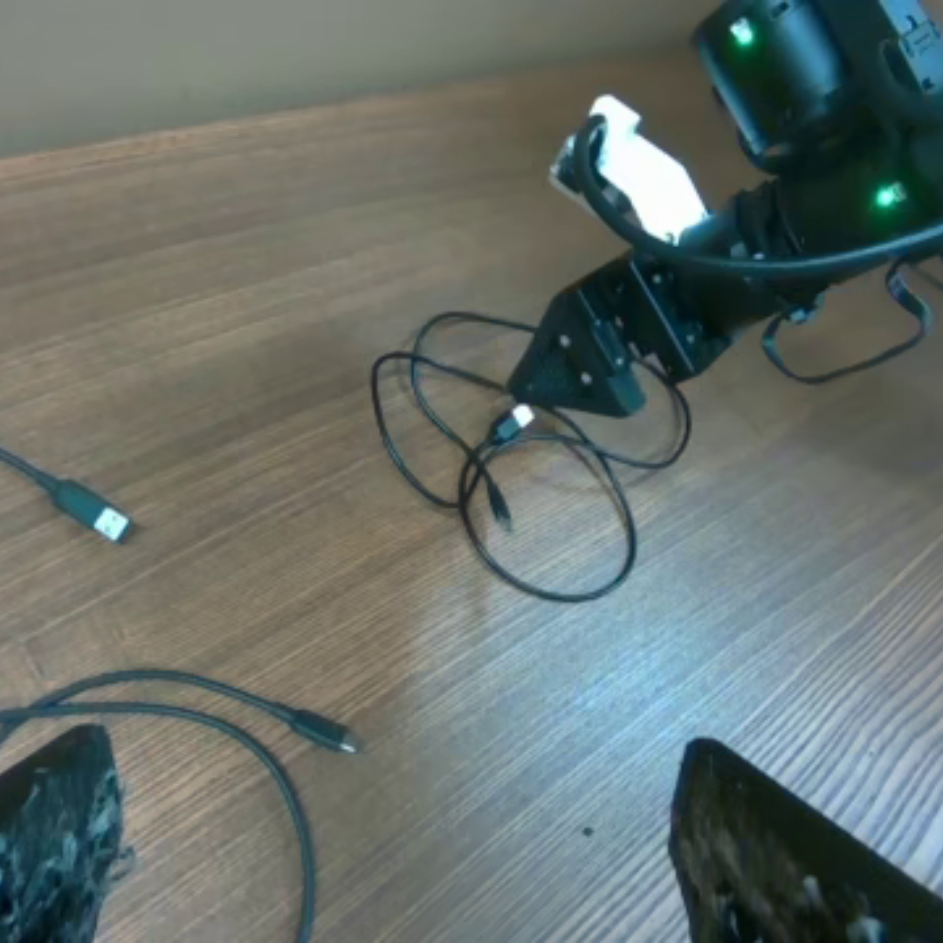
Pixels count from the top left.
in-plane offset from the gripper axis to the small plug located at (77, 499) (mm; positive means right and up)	[-153, -112]
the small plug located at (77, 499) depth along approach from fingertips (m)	0.278
